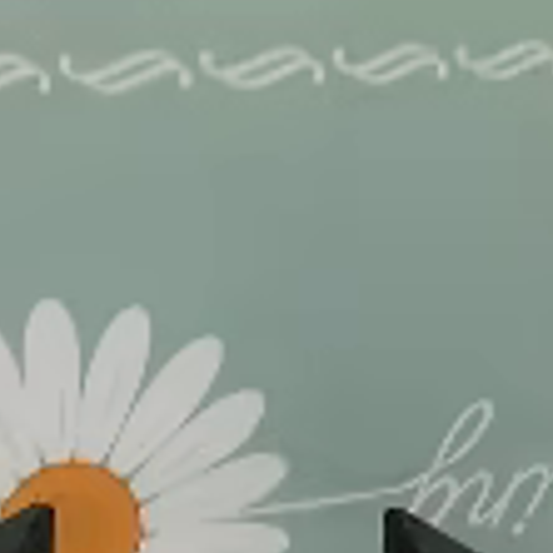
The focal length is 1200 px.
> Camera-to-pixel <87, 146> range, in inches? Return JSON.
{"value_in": 11.5}
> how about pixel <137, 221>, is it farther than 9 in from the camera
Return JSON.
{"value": true}
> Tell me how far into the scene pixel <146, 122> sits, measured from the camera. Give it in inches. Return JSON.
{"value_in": 11.7}
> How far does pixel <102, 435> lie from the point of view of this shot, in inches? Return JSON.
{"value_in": 11.9}
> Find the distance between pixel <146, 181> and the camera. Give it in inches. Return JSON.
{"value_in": 11.8}
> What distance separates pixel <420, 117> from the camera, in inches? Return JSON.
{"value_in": 12.7}
